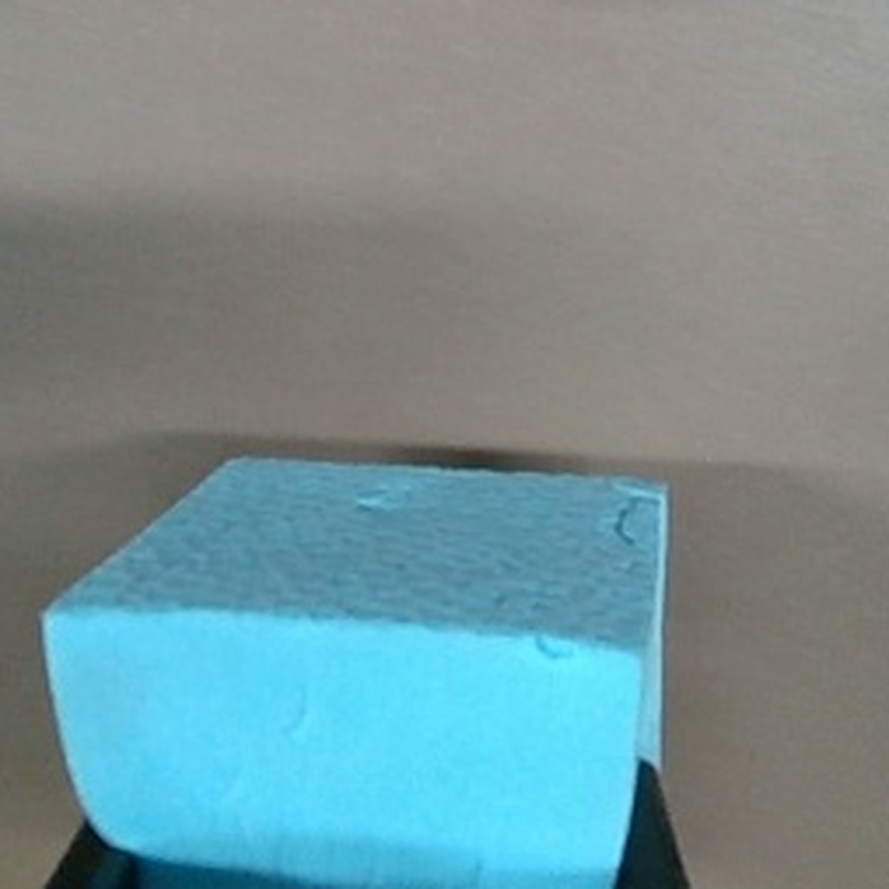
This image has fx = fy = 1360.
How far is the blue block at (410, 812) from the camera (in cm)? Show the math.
True span ≈ 5.2 cm
Edge pixels: (89, 812), (628, 812)
Span in pixels = 628 - 89 = 539 px
Depth = focal length × true span / span in pixels = 1360 × 5.2 / 539 = 13.1 cm
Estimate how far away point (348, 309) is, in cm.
21.6
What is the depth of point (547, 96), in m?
0.209
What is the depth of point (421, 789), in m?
0.123
